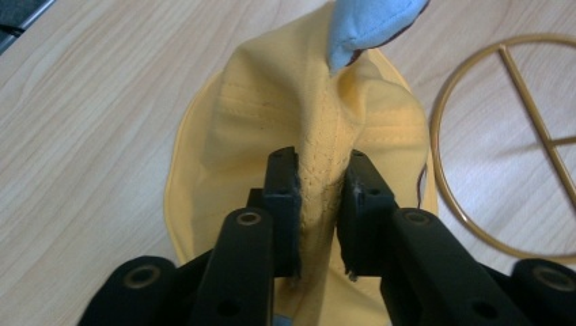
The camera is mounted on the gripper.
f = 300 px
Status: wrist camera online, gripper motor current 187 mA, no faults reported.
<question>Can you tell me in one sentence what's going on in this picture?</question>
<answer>A black two-fingered gripper is pinching a yellow fabric hat over a light wood-grain surface, with a gold-coloured wire ring off to the right.</answer>
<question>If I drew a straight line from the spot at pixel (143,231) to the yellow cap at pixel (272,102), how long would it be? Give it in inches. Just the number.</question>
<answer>6.1</answer>
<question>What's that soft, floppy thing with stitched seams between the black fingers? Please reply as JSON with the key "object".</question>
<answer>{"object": "yellow fabric hat"}</answer>
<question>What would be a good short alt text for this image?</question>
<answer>Robot gripper pinching yellow cloth hat</answer>
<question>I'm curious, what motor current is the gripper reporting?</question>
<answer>187 mA</answer>
